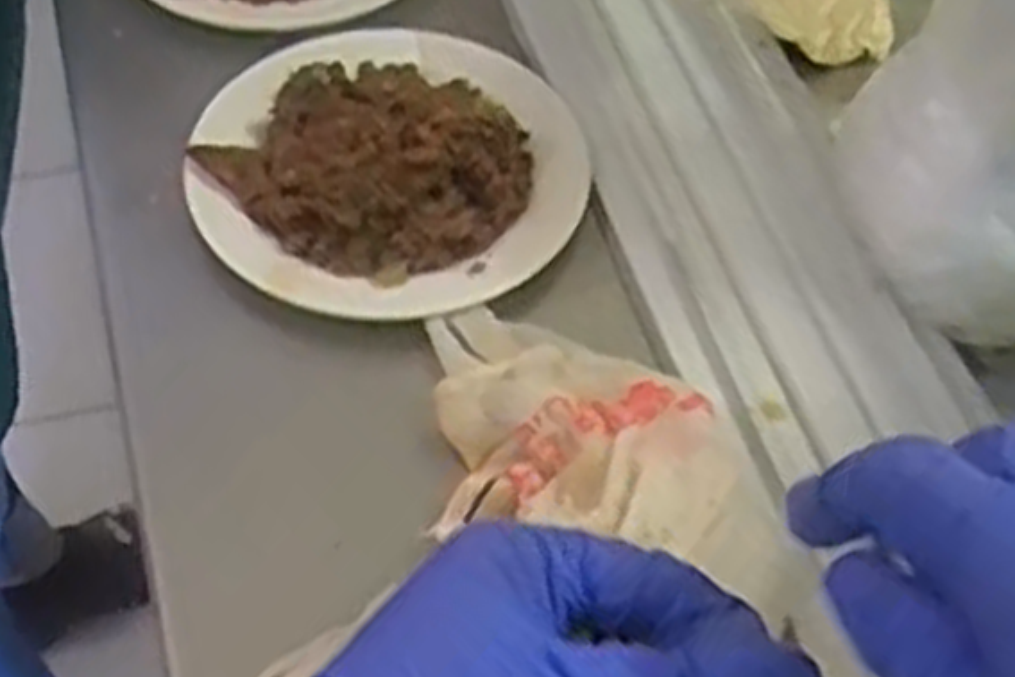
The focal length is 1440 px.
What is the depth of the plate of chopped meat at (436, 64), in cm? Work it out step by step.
Edges: (183, 174), (592, 174)
True size ~ 15.4 cm
Size in the image = 592 - 183 = 409 px
Distance from the camera = focal length * true size / size in the image = 1440 * 15.4 / 409 = 54.2 cm
